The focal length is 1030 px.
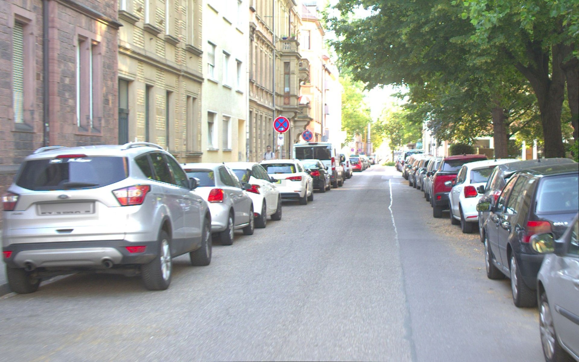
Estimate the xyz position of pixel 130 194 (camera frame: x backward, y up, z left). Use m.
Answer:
(-11.18, -0.18, 1.70)

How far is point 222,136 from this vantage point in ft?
136

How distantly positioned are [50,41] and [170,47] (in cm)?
1085

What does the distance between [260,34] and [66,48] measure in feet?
98.8

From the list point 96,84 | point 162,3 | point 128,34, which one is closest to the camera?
point 96,84

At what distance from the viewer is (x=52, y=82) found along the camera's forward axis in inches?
823

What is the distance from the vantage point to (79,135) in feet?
72.5

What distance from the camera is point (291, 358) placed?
26.2 feet

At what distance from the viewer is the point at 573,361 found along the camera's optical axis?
24.1 ft

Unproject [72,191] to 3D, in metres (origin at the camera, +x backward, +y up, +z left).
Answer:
(-11.21, -0.15, 2.33)

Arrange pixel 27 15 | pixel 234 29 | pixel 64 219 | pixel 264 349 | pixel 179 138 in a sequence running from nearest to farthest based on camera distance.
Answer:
1. pixel 264 349
2. pixel 64 219
3. pixel 27 15
4. pixel 179 138
5. pixel 234 29

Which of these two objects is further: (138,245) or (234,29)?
(234,29)

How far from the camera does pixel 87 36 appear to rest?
74.2 ft

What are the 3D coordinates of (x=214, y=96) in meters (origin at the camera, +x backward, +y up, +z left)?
(-38.80, 3.00, 2.73)

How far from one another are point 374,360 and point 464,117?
64.9 m

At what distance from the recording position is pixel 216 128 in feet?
127

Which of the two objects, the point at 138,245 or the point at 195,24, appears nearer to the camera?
the point at 138,245

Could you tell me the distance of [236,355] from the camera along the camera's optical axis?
8.25 meters

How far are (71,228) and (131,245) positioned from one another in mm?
675

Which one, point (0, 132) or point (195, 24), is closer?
point (0, 132)

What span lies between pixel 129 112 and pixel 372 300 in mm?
17349

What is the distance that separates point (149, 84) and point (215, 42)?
32.6 feet

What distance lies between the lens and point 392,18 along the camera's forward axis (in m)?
35.8
